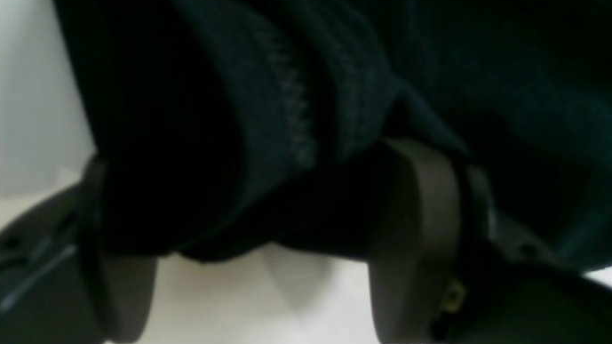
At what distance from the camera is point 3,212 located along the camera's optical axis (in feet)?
0.350

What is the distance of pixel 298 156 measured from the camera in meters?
0.099

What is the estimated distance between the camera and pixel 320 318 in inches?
4.42

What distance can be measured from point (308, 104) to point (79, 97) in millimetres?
54

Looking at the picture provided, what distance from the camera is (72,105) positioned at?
111mm

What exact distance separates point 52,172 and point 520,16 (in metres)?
0.128

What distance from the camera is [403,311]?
8.6 cm

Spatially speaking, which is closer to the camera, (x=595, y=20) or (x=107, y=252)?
(x=107, y=252)

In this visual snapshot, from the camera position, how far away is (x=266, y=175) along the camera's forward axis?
97mm

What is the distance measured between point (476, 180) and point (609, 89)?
0.081 meters

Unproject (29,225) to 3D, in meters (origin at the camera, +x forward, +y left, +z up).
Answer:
(0.079, 0.047, -0.009)

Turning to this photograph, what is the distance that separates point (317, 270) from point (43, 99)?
0.254 feet

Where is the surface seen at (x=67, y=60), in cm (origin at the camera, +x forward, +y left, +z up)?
(11.2, 5.6, 2.6)

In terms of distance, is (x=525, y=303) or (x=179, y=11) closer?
(x=525, y=303)

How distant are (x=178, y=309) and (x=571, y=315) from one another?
7.8 cm

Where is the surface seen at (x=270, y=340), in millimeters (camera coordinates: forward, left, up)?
(110, 8, -39)

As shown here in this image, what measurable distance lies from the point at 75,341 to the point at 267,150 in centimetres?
5.0

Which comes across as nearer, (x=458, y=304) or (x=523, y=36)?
(x=458, y=304)

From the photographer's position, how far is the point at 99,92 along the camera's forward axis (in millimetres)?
106

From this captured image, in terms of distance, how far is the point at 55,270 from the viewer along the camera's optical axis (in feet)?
0.238

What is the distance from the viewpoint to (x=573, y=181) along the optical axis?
0.125 meters
